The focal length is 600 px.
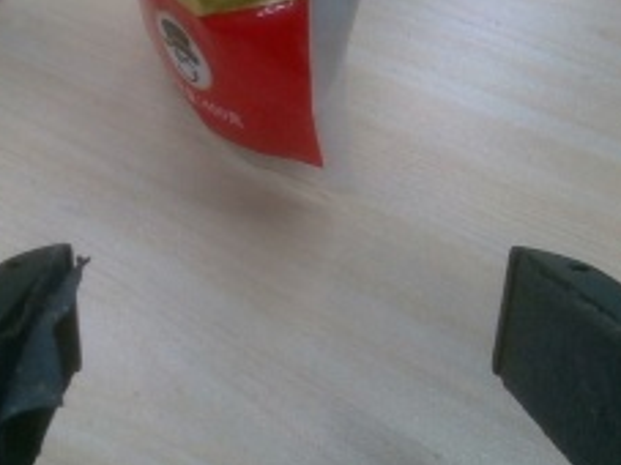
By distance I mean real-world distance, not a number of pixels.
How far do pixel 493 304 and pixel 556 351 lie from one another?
0.069 metres

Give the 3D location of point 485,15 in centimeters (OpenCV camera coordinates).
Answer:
(6.2, -7.8, 22.5)

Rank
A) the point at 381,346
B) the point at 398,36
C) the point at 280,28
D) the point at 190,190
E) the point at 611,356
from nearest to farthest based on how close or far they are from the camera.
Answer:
1. the point at 611,356
2. the point at 280,28
3. the point at 381,346
4. the point at 190,190
5. the point at 398,36

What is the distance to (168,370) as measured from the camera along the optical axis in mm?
139

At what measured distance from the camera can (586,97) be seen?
0.200m

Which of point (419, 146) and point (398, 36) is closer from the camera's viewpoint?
point (419, 146)

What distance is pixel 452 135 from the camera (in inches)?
7.42

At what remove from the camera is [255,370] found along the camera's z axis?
5.52 inches

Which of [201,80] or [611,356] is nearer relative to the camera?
[611,356]

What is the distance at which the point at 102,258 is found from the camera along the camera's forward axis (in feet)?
0.516

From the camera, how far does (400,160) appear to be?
0.182 m

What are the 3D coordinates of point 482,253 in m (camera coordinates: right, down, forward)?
(0.044, 0.005, 0.163)

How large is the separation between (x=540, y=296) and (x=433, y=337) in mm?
61

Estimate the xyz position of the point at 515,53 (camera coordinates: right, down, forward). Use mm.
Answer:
(68, -61, 212)

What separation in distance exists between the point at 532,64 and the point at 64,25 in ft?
0.555

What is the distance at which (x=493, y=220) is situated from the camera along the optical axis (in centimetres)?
17.0

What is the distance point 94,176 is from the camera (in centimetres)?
17.4

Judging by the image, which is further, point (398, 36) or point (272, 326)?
point (398, 36)

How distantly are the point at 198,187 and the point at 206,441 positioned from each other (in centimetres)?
7.5

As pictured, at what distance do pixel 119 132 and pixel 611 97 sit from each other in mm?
156

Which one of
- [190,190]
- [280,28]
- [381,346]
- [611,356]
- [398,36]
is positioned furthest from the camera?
[398,36]

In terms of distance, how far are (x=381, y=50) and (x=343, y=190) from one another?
6.5cm

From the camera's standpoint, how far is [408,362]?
144 millimetres
